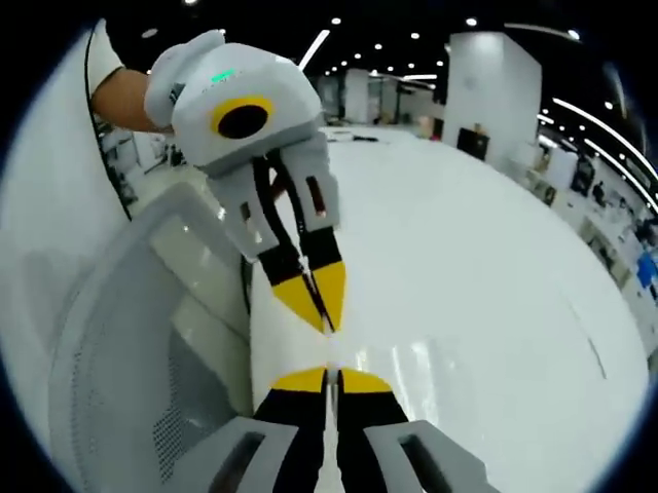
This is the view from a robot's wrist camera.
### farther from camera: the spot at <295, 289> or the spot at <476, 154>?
The spot at <476, 154> is the farther one.

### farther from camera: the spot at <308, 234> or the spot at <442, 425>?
The spot at <442, 425> lies farther out.

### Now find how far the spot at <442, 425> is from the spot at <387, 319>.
Roughly 156 millimeters.

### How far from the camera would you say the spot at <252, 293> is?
Roughly 300 millimeters.

